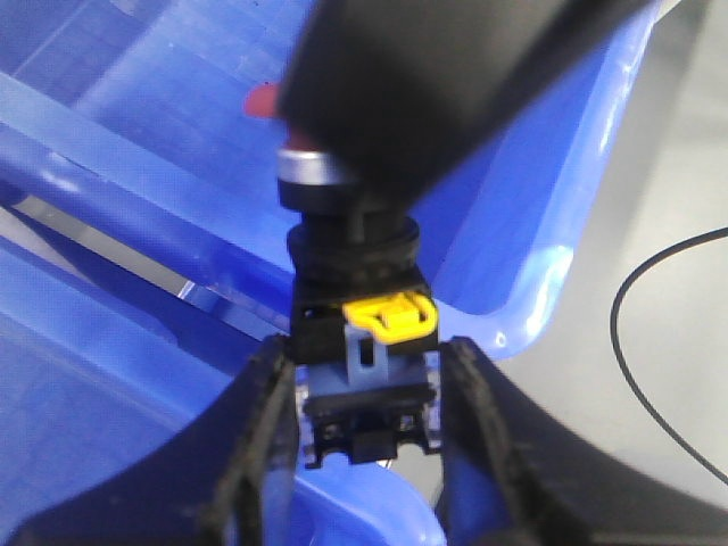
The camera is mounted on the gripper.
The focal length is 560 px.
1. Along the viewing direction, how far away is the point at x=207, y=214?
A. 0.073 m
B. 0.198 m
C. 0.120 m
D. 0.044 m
B
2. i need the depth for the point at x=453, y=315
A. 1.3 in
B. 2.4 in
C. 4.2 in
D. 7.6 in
D
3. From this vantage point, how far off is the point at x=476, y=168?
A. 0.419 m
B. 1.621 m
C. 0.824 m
A
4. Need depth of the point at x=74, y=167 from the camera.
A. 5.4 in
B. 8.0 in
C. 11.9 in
B
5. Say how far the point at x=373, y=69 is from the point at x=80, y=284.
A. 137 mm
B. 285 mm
A
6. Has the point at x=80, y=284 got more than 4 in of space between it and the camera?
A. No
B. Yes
B
